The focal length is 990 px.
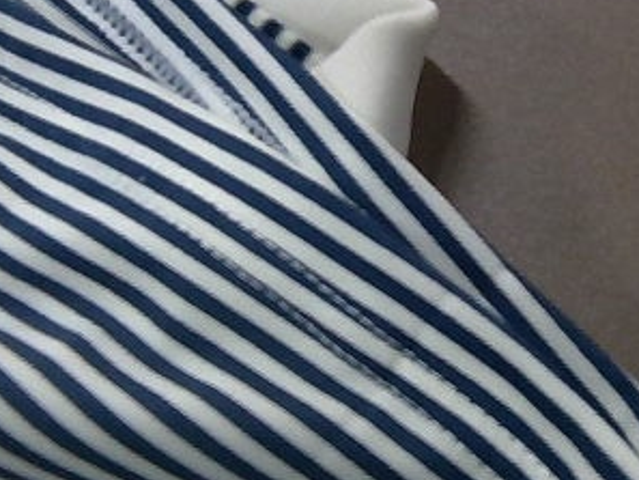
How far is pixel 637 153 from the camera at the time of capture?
178 millimetres

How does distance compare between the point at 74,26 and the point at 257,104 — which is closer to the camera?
the point at 257,104

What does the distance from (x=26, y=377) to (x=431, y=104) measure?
0.086 metres

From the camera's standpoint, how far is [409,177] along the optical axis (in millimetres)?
166

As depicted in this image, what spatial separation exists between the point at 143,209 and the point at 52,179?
0.063 ft

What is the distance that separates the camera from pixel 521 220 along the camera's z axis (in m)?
0.179

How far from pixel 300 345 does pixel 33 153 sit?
6.2cm

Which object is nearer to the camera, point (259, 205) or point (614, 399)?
point (614, 399)

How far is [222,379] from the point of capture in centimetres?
16.0

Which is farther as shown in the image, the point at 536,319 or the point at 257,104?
the point at 257,104

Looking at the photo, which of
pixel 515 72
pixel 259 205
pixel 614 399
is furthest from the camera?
pixel 515 72

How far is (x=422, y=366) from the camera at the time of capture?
0.156 meters

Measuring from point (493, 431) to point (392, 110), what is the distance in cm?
5.8

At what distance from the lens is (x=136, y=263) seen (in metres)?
0.170

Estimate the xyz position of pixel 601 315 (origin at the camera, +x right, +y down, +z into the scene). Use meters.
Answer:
(0.049, 0.013, 0.170)

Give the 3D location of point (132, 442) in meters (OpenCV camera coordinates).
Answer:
(-0.028, 0.031, 0.158)

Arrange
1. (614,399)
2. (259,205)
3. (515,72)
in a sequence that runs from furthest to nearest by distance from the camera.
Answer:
(515,72) → (259,205) → (614,399)

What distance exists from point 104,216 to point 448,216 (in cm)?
5.8

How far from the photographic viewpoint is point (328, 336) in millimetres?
160

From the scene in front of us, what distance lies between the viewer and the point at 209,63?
7.37 inches

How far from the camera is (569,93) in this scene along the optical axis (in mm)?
184

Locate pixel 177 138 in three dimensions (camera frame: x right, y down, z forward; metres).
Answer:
(-0.024, -0.017, 0.178)

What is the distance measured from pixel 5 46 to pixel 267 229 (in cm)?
6.7
